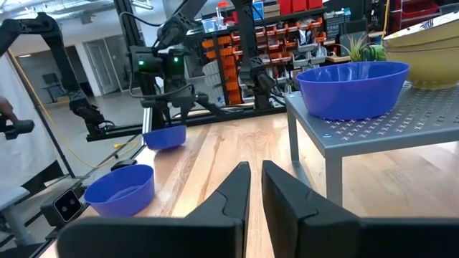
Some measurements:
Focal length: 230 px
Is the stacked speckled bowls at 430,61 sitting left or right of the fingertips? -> Right.
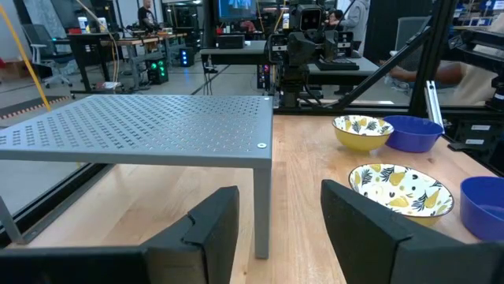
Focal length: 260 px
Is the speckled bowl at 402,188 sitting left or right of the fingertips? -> Right.
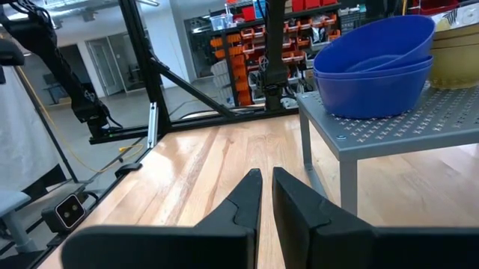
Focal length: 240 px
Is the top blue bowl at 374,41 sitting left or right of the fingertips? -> Right.
